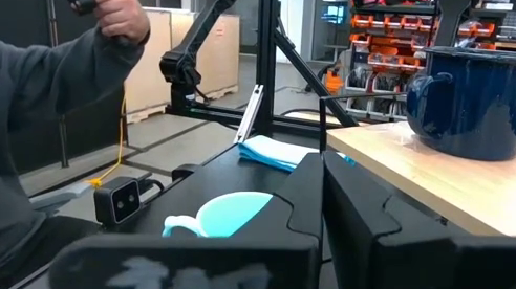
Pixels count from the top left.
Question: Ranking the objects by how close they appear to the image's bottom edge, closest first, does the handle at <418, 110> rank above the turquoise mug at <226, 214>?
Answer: no

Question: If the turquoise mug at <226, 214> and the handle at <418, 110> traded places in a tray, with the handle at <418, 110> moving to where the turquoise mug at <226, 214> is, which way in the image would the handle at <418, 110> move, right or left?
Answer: left

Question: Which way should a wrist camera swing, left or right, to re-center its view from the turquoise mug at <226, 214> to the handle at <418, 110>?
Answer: right

